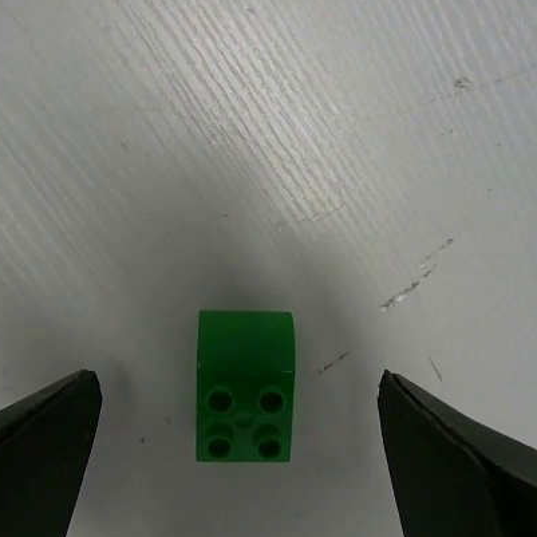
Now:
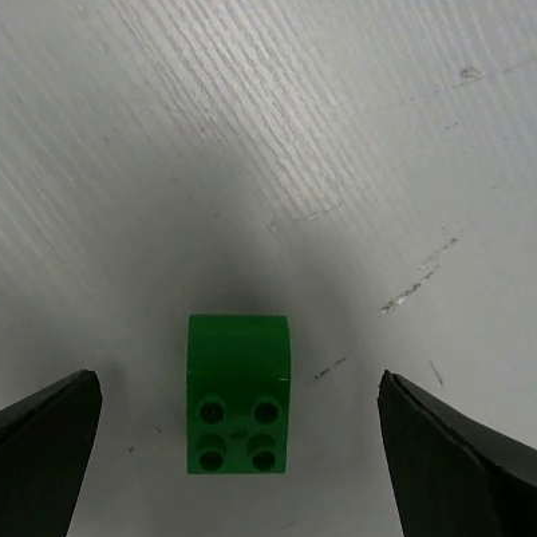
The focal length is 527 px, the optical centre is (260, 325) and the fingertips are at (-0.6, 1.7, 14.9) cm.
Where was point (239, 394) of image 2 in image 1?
[246, 385]
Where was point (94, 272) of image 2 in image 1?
[110, 270]
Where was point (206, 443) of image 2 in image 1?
[215, 431]
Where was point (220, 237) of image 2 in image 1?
[228, 237]
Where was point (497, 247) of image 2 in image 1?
[492, 247]
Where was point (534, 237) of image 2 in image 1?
[528, 238]
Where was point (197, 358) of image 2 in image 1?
[206, 350]
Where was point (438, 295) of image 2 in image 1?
[436, 293]
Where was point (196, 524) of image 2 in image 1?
[203, 513]
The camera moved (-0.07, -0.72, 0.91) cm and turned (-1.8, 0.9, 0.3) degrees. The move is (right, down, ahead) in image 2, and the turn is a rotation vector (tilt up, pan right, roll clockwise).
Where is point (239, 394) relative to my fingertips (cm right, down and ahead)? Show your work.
Same point in image 1: (246, 385)
Lens distortion: small
With the camera's turn undone = (246, 385) rotated by (1.8, -0.9, -0.3) degrees = (238, 368)
Disparity in y = 368 - 394 = -26 px
Pixels from centre = 368 - 325 = 43 px
Depth = (focal length · move down - pixels from centre · move ahead) / disparity = (527 · (-0.72) - 43 · 0.91) / (-26) = (-379.44 - 39.13) / (-26) = -418.57 / (-26) = 16.1 cm
Right of the camera = (x - centre x) · depth / focal length = (239 - 260) · 16.1 / 527 = -0.6 cm
Down from the camera = (y - centre y) · depth / focal length = (394 - 325) · 16.1 / 527 = 2.1 cm
Offset = (right, down, depth) - fingertips = (-0.6, 2.1, 16.1) - (-0.6, 1.7, 14.9) = (0.0, 0.4, 1.2) cm
If I closed now, would that point be between the fingertips? maybe
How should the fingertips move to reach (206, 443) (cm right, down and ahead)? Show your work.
Same point in image 1: (215, 431)
Lens distortion: small
With the camera's turn undone = (215, 431) rotated by (1.8, -0.9, -0.3) degrees = (207, 414)
Disparity in y = 414 - 443 = -29 px
Pixels from centre = 414 - 325 = 89 px
Depth = (focal length · move down - pixels from centre · move ahead) / disparity = (527 · (-0.72) - 89 · 0.91) / (-29) = (-379.44 - 80.99) / (-29) = -460.43 / (-29) = 15.9 cm
Right of the camera = (x - centre x) · depth / focal length = (206 - 260) · 15.9 / 527 = -1.6 cm
Down from the camera = (y - centre y) · depth / focal length = (443 - 325) · 15.9 / 527 = 3.6 cm
Offset = (right, down, depth) - fingertips = (-1.6, 3.6, 15.9) - (-0.6, 1.7, 14.9) = (-1.0, 1.9, 1.0) cm
If I closed now, would that point be between the fingertips? no
